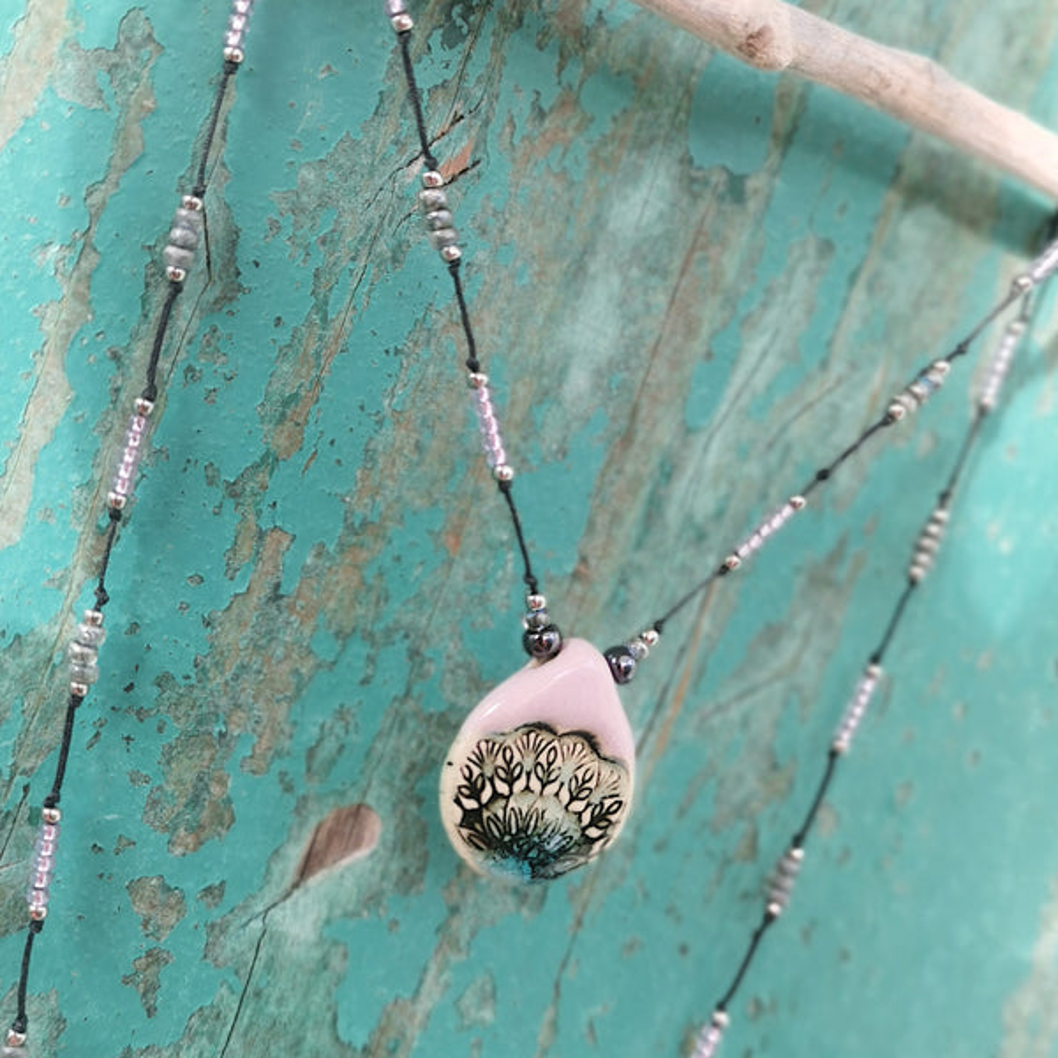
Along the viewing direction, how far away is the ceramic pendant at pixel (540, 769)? 24.3 centimeters
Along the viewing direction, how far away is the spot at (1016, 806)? 30.9 centimeters
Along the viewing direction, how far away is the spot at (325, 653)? 25.1 centimeters
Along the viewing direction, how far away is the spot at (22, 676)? 23.2 centimeters
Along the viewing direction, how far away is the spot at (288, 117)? 23.5 centimeters
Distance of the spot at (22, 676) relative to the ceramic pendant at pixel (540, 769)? 6.2 centimeters
